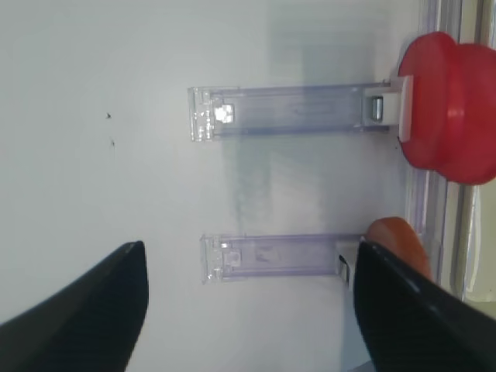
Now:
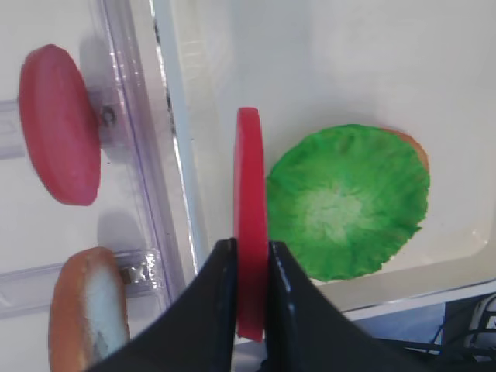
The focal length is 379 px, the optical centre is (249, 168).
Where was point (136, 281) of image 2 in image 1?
hidden
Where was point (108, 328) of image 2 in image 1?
hidden
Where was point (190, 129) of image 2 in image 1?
hidden
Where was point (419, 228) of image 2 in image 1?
out of view
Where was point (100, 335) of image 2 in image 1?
hidden
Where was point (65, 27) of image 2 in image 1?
[396, 30]
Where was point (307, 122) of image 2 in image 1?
out of view
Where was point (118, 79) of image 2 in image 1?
hidden
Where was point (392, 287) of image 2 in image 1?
out of view
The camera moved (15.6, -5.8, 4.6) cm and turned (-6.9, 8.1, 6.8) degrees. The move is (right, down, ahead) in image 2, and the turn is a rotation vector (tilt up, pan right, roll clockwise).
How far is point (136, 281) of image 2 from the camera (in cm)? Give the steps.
Match in image 1: hidden, so can't triangulate
Estimated depth ≈ 27.5 cm
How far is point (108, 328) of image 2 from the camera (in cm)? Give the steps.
Match in image 1: hidden, so can't triangulate
Estimated depth ≈ 21.7 cm
